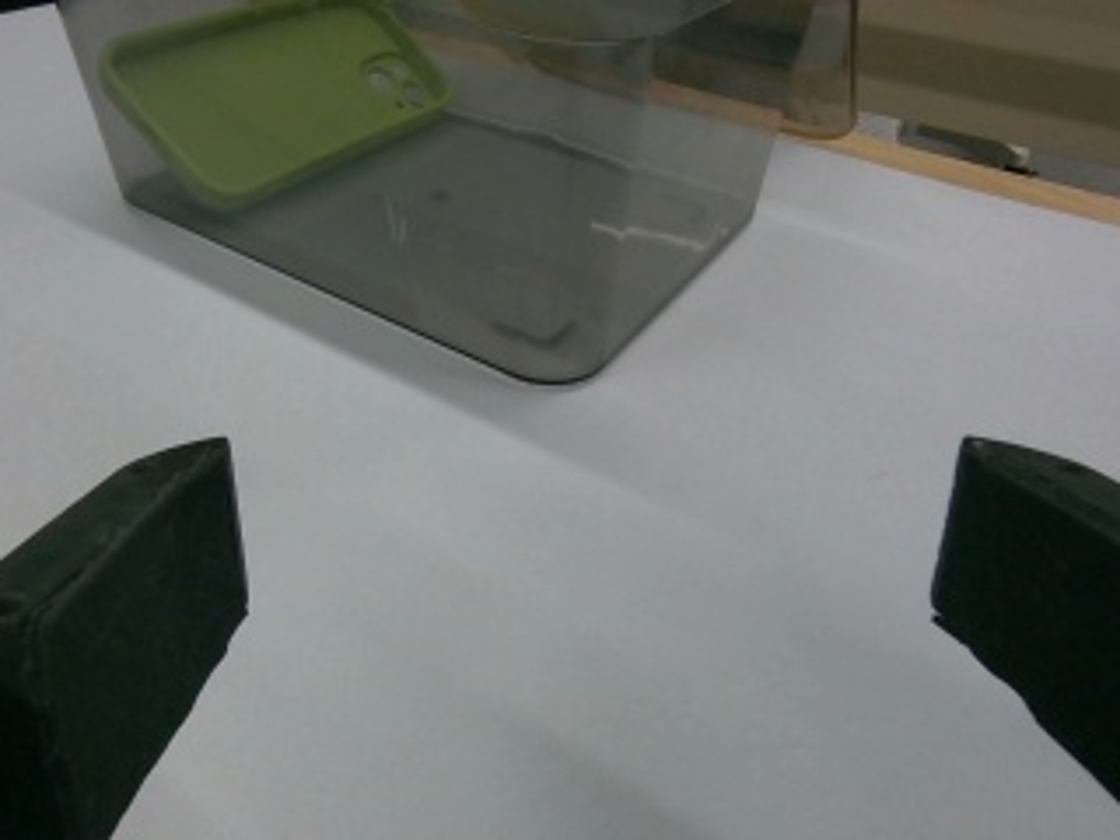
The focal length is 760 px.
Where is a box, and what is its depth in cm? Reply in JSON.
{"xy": [481, 162], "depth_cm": 19.1}
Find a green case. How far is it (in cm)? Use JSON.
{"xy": [267, 92], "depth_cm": 22.1}
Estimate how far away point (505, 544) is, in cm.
18.5
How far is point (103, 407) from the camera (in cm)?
21.7
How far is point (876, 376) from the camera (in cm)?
24.3
